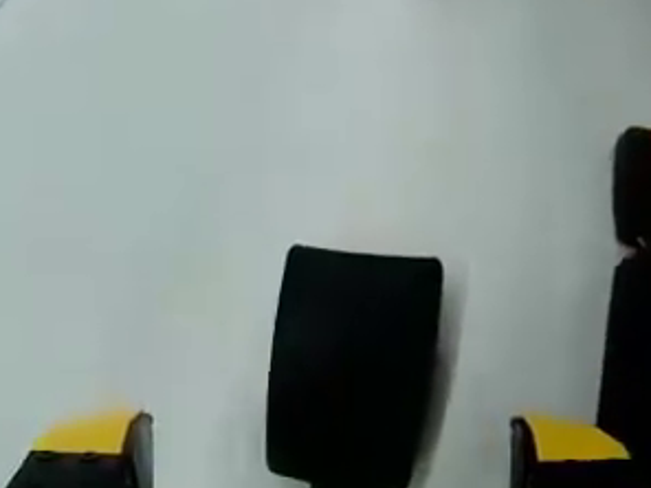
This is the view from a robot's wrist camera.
1. depth check: the surface at x=445, y=58 beyond the surface at x=60, y=64?
No.
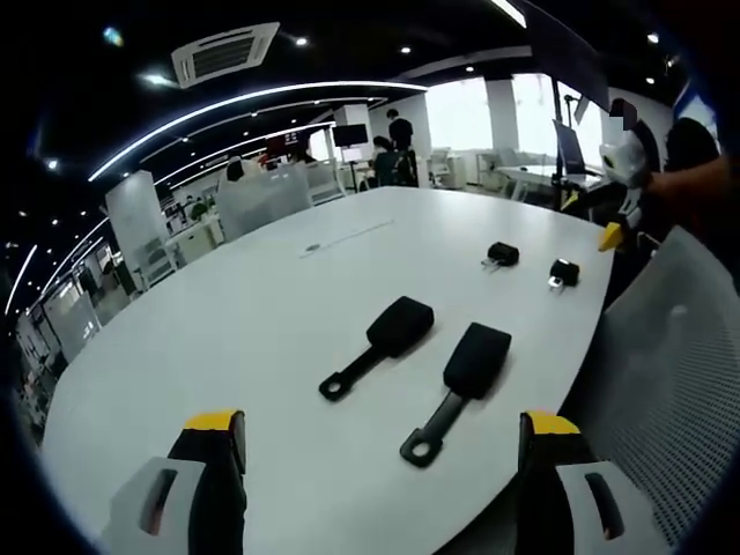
2. depth check: the surface at x=548, y=278 beyond the surface at x=274, y=379?
Yes.
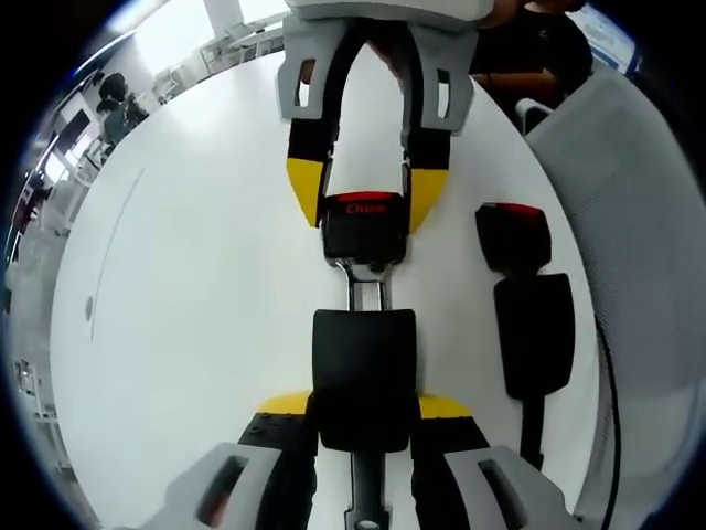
3. depth check: the surface at x=275, y=391 beyond the surface at x=235, y=167?
No.
